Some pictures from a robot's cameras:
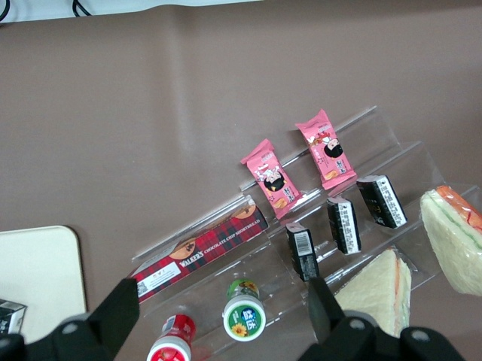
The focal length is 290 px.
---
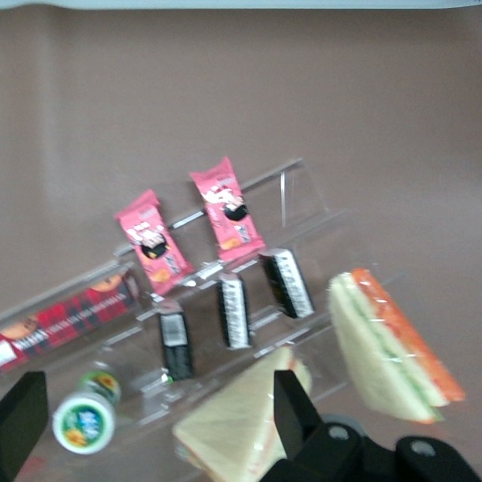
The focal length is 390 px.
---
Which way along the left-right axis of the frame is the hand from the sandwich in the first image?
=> left
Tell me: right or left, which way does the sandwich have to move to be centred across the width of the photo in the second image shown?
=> left
